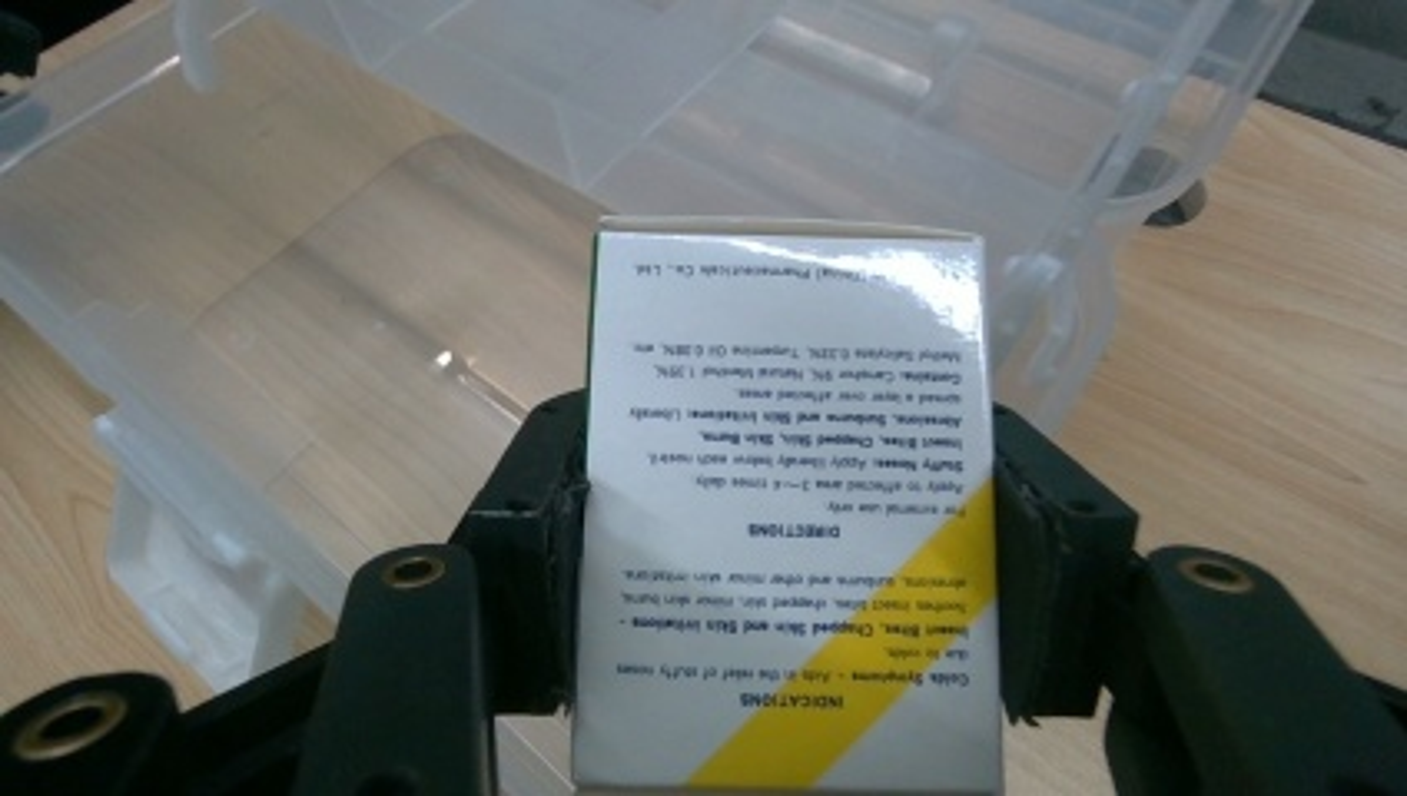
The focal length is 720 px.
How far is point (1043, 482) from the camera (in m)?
0.077
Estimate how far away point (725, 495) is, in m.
0.082
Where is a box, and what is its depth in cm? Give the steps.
Pixel: (788, 668)
Endpoints: (589, 505), (990, 505)
Apparent span = 990 - 589 = 401 px
Physical span: about 4.6 cm
Distance from the camera = focal length * physical span / apparent span = 720 * 4.6 / 401 = 8.3 cm
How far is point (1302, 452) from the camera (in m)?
0.260
